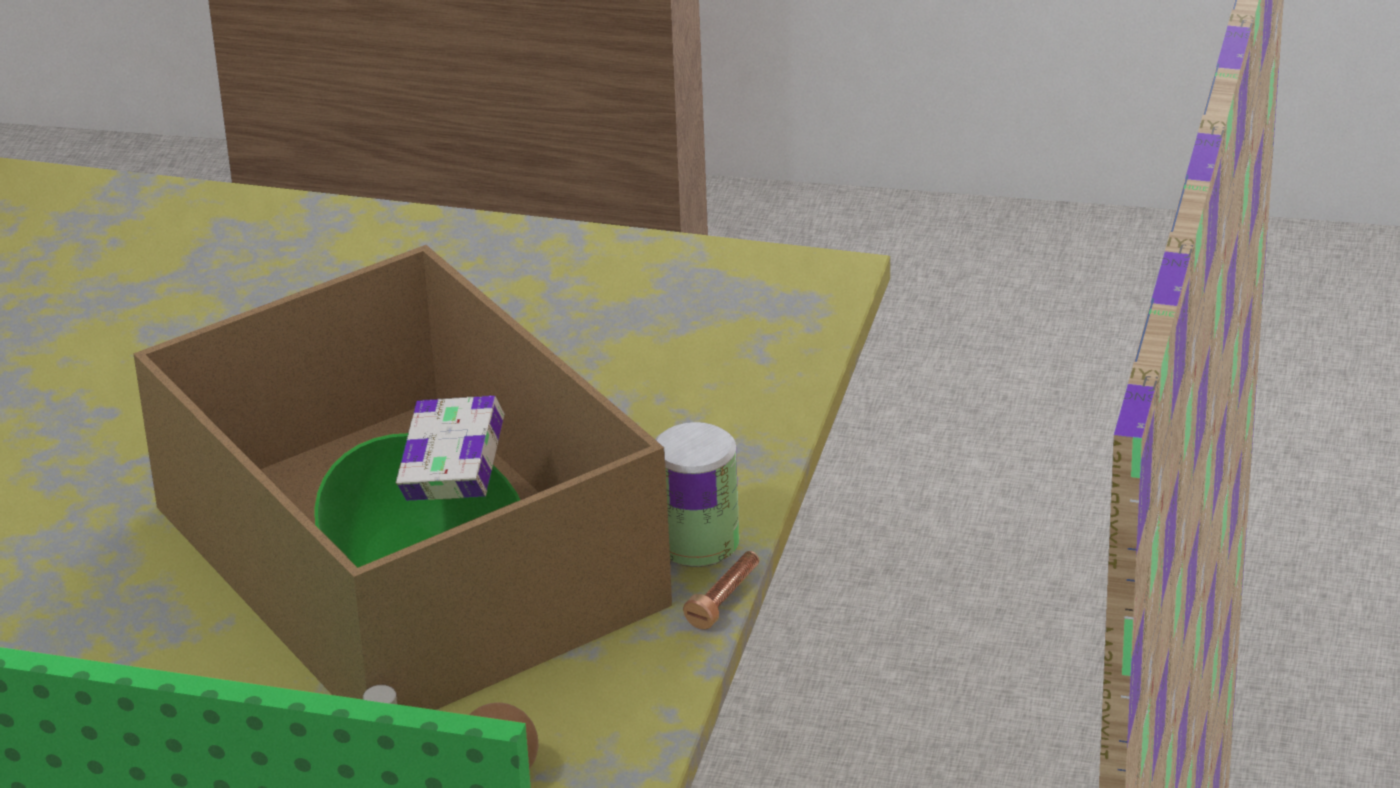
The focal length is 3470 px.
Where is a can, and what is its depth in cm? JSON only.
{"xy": [701, 493], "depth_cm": 302.1}
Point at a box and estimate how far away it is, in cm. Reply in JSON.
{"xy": [450, 448], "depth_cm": 300.4}
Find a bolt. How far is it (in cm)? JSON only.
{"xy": [709, 603], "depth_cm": 298.4}
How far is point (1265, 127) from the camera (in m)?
3.190
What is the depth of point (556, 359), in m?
3.045
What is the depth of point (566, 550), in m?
2.922
